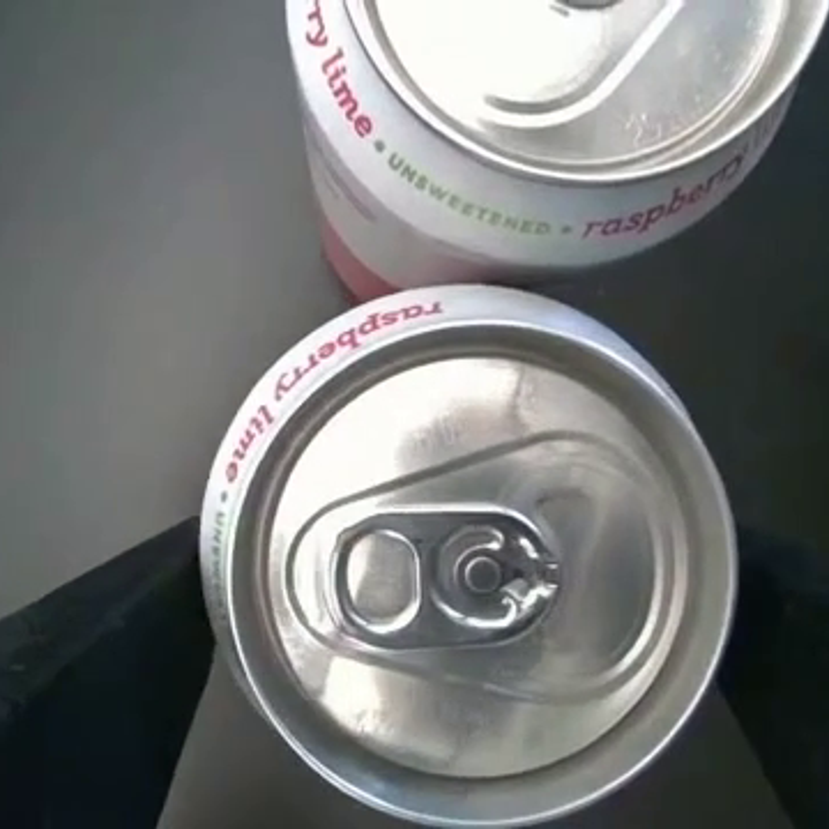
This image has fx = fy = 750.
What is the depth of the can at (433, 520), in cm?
8.5
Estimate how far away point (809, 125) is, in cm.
20.5
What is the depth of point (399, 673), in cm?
8.7
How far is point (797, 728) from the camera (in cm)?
7.5
